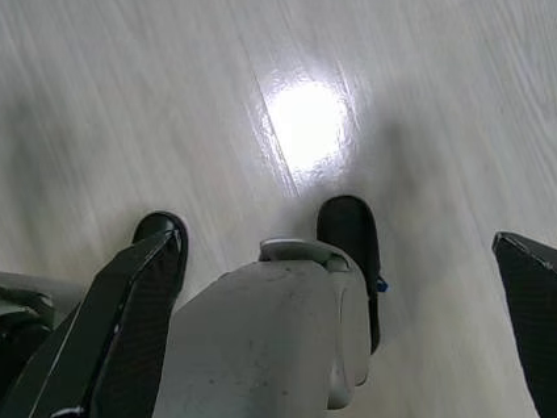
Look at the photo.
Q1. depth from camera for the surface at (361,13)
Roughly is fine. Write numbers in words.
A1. fifty-nine centimetres

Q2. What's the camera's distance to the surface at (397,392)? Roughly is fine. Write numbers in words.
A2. sixty-four centimetres

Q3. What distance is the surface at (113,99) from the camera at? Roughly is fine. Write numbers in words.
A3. sixty-four centimetres

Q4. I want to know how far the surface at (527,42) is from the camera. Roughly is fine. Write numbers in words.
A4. fifty-eight centimetres

